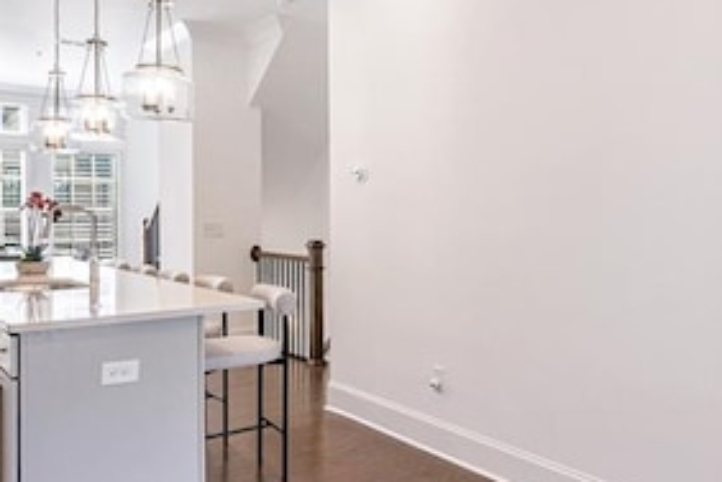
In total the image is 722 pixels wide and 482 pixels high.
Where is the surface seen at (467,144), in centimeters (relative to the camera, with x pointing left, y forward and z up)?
(-56, 352, 49)

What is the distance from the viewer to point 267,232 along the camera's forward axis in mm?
8352

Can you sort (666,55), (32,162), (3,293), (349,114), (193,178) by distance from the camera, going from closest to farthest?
1. (666,55)
2. (3,293)
3. (349,114)
4. (193,178)
5. (32,162)

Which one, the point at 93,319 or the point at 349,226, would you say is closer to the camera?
the point at 93,319

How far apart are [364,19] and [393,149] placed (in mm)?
867

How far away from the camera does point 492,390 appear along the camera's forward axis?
3406 mm

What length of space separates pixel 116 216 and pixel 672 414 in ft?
33.1

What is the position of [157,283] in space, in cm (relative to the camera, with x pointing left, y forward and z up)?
(100, 394, -21)

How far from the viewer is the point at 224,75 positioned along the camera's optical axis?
6979mm

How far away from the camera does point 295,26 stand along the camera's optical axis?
6.45 m

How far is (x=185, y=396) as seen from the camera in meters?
3.09

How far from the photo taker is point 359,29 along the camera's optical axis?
4389mm

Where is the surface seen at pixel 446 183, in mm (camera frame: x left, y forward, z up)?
(-471, 3674, 304)

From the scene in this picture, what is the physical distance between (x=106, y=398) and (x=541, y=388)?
1.76 meters

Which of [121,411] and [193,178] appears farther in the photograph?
[193,178]

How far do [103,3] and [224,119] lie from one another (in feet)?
4.49

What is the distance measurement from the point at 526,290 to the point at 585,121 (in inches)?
32.7

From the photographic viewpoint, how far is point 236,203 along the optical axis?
22.8 feet

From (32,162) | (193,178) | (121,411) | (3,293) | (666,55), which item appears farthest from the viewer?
(32,162)

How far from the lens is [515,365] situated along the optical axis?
326 cm

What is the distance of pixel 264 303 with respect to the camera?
11.0ft

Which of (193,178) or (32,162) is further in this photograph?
(32,162)

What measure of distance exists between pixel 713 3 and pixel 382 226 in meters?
2.35
